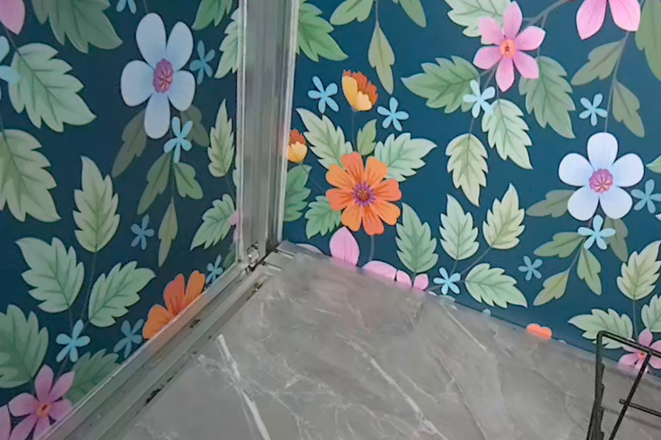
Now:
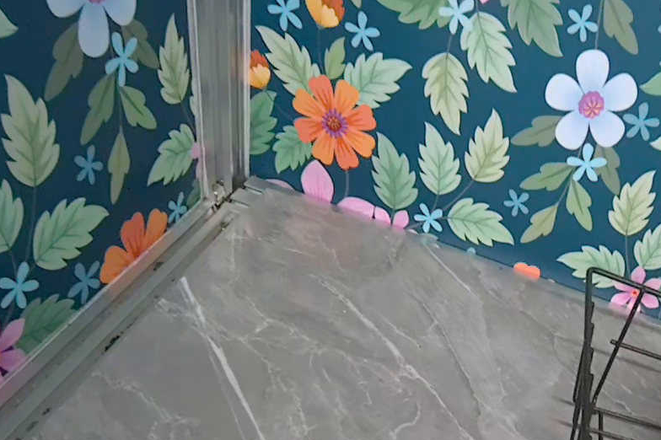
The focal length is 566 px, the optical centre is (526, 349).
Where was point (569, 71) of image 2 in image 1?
[581, 151]
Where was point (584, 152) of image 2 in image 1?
[594, 222]
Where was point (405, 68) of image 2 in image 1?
[430, 147]
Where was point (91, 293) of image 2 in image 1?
[134, 348]
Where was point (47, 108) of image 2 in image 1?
[113, 183]
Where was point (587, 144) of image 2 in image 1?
[597, 216]
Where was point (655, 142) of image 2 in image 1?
[660, 214]
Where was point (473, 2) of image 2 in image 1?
[494, 91]
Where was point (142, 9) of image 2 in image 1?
[199, 96]
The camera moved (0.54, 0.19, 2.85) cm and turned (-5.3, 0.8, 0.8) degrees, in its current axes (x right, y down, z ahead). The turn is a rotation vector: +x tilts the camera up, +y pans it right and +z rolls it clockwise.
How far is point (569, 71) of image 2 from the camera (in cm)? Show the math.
Match in image 1: (581, 151)
Lens distortion: small, but non-square pixels can throw off triangulation
Depth ≈ 54.4 cm
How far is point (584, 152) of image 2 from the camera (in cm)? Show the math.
Match in image 1: (594, 222)
Lens distortion: small, but non-square pixels can throw off triangulation
Depth ≈ 58.9 cm
